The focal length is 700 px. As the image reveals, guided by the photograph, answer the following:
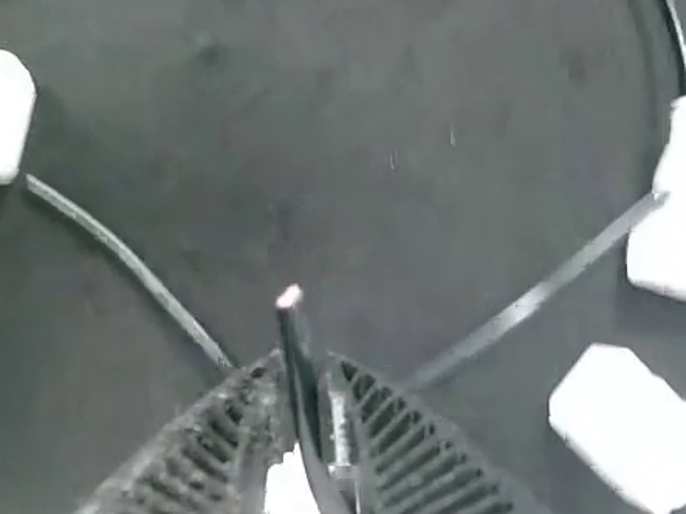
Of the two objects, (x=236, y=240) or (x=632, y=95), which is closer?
(x=236, y=240)

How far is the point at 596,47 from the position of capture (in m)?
0.253

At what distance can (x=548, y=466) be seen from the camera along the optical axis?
24.2 centimetres

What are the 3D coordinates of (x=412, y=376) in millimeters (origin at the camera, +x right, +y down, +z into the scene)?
(23, 40, 232)

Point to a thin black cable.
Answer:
[291, 327]

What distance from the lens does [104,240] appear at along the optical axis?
8.29 inches

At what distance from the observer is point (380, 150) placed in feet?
0.762

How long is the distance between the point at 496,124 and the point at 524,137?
0.037 feet

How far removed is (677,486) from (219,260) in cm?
17.1

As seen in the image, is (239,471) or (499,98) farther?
(499,98)

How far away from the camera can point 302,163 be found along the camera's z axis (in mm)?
226

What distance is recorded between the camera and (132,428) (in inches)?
8.28

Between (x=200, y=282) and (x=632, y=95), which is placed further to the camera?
(x=632, y=95)

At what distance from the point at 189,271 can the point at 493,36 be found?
130 mm

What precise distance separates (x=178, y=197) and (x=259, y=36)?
57 mm

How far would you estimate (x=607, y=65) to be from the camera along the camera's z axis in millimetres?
253

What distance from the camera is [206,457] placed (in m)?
0.101

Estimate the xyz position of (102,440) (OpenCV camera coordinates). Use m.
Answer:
(-0.071, 0.054, 0.208)
